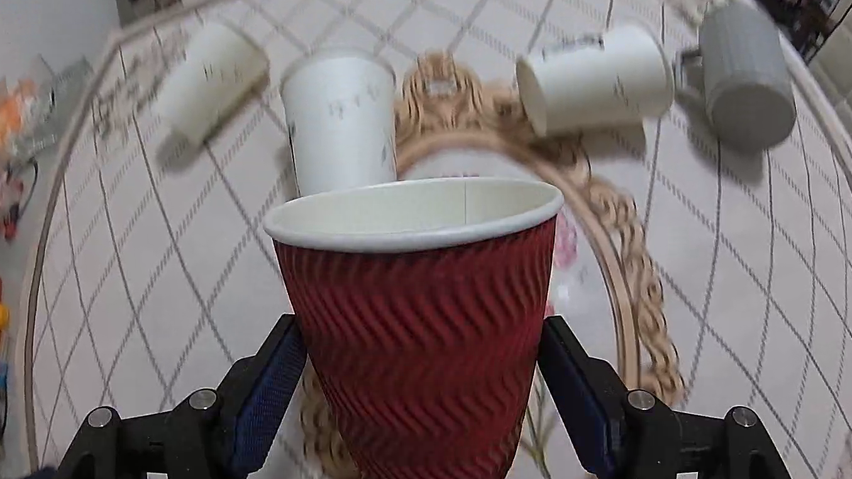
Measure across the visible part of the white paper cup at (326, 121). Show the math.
True size ≈ 6.0 cm
Edges: (287, 128), (394, 110)
Size in the image = √((394 − 287)² + (128 − 110)²) = 109 px
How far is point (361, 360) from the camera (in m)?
0.083
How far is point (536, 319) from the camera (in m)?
0.093
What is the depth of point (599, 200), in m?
0.224
